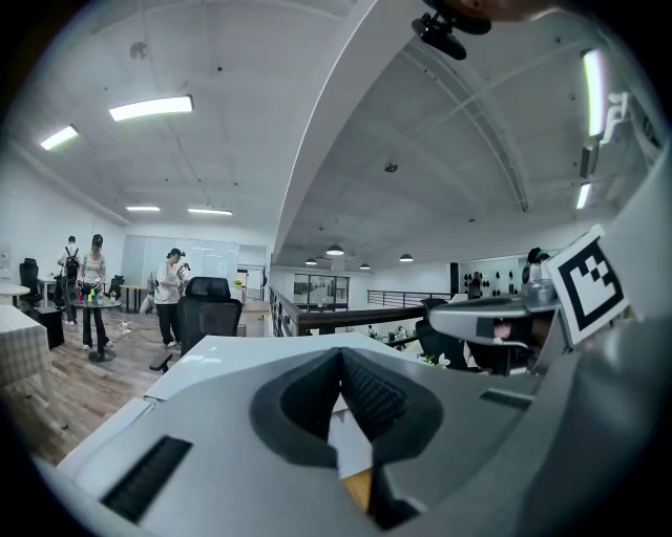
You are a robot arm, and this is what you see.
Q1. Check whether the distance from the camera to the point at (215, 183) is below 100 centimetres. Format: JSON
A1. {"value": false}

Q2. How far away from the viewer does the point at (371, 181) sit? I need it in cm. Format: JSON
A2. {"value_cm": 313}

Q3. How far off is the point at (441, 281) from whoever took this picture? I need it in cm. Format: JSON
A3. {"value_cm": 556}

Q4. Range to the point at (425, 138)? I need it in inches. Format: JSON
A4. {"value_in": 75}

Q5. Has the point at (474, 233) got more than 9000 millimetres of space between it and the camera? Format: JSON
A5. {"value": false}

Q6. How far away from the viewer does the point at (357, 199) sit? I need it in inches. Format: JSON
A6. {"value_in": 149}

